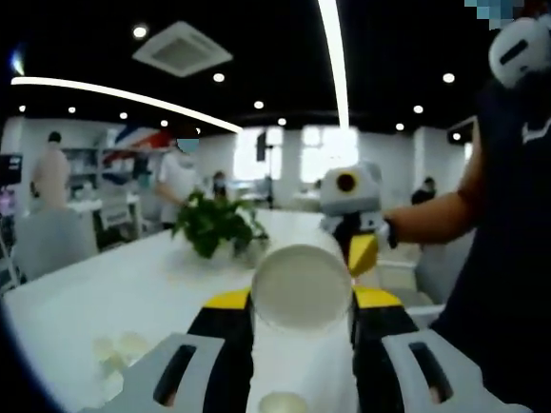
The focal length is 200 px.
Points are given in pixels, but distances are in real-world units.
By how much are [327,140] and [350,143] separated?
2.079 ft

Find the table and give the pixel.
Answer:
[94, 292]

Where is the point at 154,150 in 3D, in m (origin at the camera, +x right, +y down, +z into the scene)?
(-3.425, -1.520, 4.812)

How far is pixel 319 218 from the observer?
70.79 inches

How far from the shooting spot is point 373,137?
187.46 inches

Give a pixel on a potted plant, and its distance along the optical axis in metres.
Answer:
[213,226], 0.719 metres

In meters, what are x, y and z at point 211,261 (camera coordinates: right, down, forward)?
(-0.294, 0.248, 0.873)

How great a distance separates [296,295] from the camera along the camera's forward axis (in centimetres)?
9.7

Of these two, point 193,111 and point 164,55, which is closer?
point 164,55

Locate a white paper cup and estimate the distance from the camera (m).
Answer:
(302, 287), 0.097 m

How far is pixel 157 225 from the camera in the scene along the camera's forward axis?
1.743 metres

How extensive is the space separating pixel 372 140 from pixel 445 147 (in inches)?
79.97

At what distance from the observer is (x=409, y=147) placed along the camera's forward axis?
14.467 feet

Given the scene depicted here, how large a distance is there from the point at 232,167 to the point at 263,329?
600.4 cm

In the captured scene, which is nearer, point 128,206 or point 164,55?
point 164,55

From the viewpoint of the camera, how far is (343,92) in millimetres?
2799

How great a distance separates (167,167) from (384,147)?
201.30 inches

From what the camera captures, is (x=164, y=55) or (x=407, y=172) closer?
(x=164, y=55)

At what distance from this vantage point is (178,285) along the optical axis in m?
0.642

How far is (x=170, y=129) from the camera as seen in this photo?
5.435m
